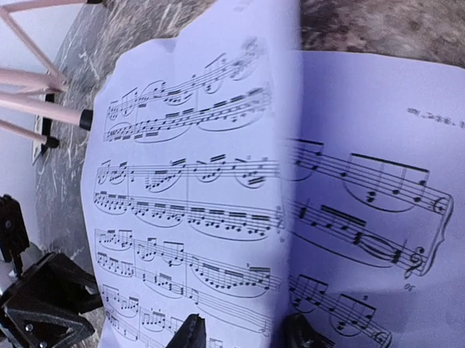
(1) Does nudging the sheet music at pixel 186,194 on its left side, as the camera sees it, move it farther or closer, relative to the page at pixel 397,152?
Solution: closer
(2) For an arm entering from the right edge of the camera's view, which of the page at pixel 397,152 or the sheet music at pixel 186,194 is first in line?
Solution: the page
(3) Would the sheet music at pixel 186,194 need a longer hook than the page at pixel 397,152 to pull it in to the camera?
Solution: yes
